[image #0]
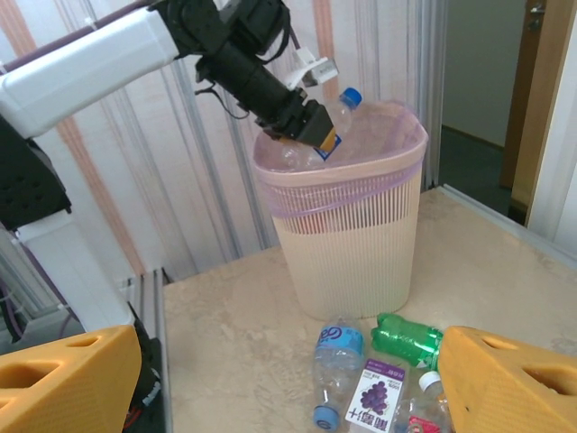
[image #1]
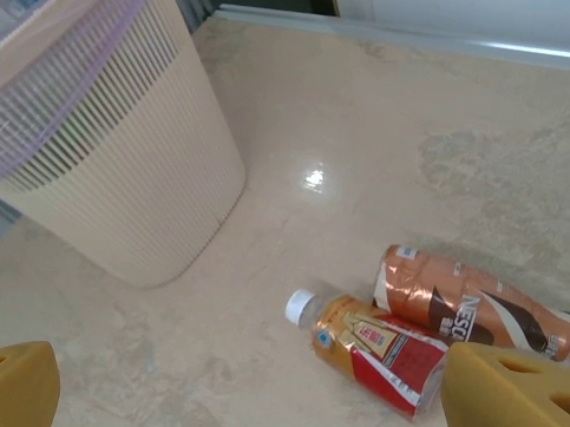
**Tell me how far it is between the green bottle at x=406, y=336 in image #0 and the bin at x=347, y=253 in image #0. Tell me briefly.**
~147 mm

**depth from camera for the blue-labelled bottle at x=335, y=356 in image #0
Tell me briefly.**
It's roughly 507 mm from the lens.

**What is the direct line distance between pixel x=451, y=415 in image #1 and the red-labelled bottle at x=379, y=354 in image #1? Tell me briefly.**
~257 mm

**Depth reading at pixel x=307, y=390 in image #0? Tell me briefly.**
It's about 519 mm away.

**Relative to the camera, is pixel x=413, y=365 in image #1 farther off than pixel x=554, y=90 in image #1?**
No

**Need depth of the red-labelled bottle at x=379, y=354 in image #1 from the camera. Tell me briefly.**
Maybe 342 mm.

